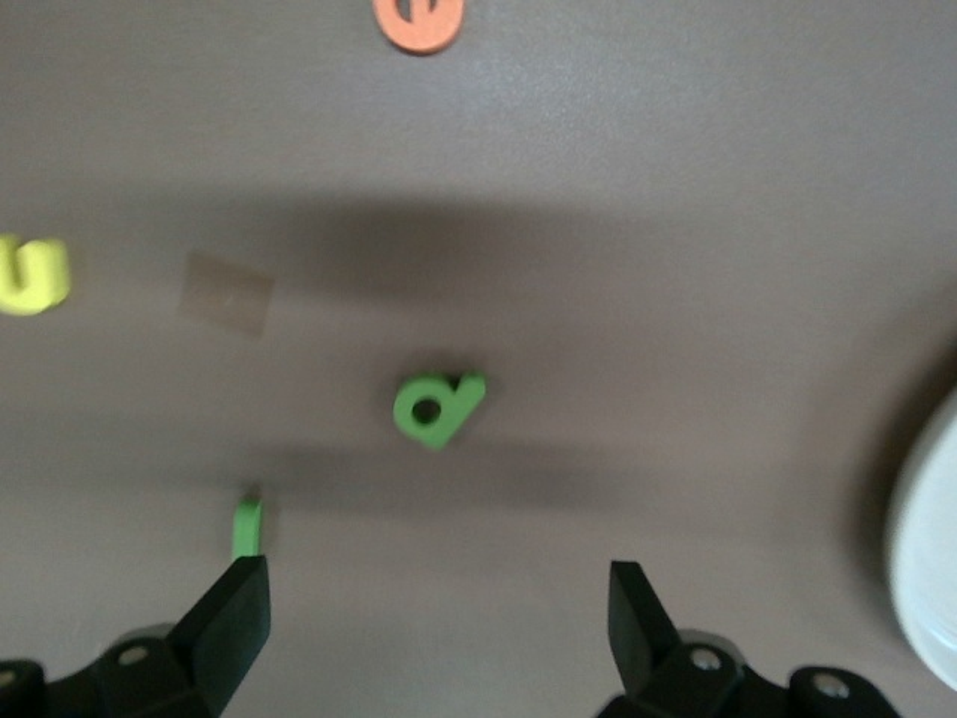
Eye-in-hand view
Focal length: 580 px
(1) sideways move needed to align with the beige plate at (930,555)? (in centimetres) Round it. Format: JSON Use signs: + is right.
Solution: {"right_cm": 19}
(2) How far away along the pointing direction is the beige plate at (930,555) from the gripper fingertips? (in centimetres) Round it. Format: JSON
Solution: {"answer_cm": 6}
